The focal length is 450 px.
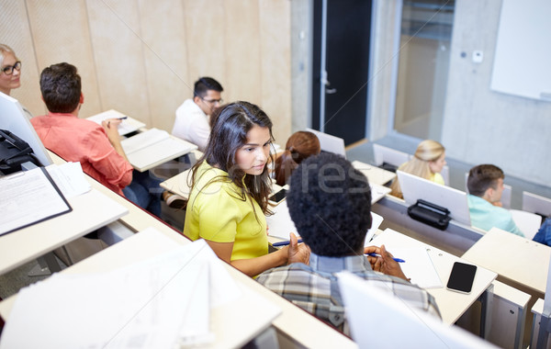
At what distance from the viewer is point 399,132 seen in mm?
6141

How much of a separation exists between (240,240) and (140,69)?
8.81ft

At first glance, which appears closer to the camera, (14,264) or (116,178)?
(14,264)

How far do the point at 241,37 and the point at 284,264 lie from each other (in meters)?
3.37

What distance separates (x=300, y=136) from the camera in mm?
2850

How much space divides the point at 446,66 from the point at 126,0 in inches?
143

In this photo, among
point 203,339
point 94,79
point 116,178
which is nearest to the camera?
point 203,339

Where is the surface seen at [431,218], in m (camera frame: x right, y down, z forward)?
(0.94, 0.26, 2.71)

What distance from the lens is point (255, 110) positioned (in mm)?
1790

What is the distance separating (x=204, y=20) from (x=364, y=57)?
231cm

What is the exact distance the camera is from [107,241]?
1.30 meters

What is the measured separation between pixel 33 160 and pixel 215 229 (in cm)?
69

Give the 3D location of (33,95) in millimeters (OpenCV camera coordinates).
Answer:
(-1812, -588, 3371)

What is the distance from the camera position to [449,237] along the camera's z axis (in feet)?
8.88

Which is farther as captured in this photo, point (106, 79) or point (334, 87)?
point (334, 87)

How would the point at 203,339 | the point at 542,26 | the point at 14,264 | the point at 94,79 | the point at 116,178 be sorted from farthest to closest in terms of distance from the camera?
the point at 542,26
the point at 94,79
the point at 116,178
the point at 14,264
the point at 203,339

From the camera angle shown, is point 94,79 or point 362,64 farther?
point 362,64

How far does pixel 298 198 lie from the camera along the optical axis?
3.78 feet

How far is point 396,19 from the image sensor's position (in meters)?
5.59

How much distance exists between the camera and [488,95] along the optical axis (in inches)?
194

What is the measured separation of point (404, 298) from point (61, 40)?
325cm

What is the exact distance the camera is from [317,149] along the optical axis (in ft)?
9.34

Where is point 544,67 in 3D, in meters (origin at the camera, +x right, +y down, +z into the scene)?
(2.65, -1.06, 4.44)
